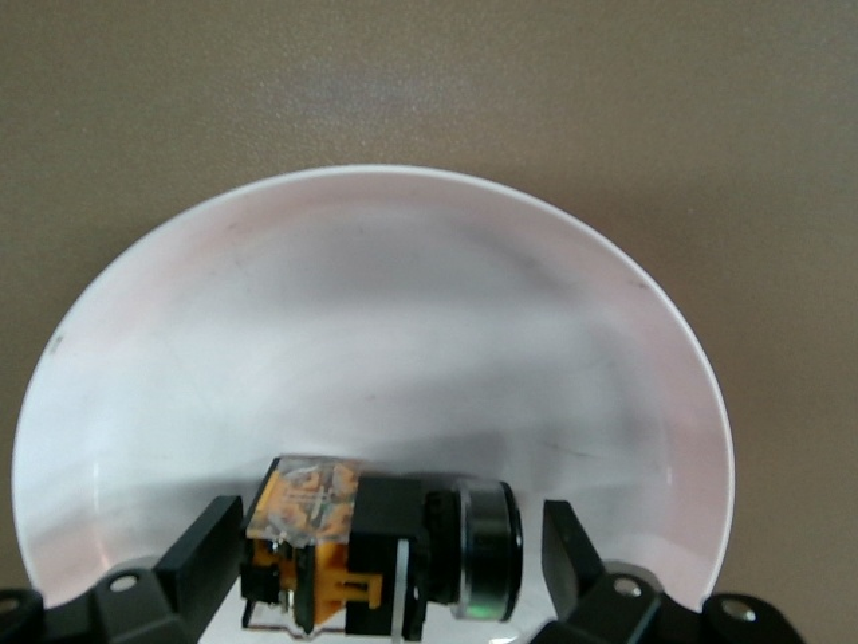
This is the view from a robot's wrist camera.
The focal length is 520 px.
[INFO] the plate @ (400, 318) distance from fingertips: 66 mm
